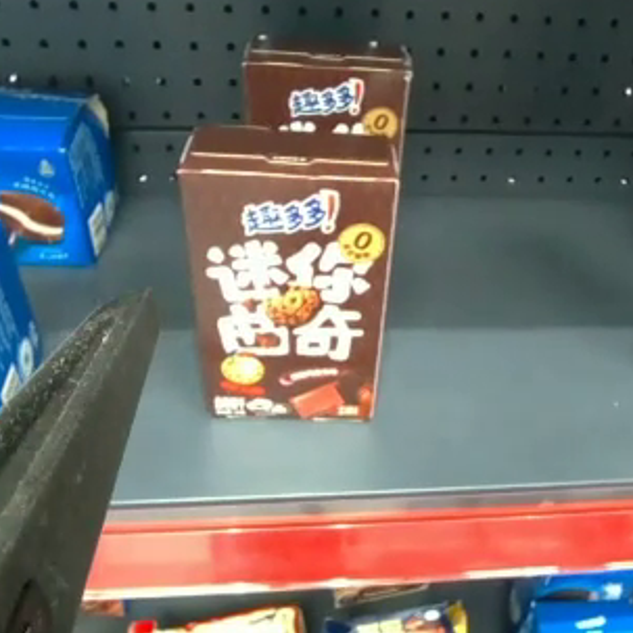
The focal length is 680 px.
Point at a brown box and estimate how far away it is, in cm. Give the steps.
Pixel: (289, 191)
Edge pixels: (191, 270), (388, 274)
Size in pixels = sqrt((388 - 191)^2 + (274 - 270)^2) = 197 px
Real size ≈ 8.8 cm
Distance = focal length * real size / size in pixels = 680 * 8.8 / 197 = 30.4 cm
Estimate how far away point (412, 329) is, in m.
0.44
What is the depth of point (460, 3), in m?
0.46
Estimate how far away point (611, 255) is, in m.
0.52
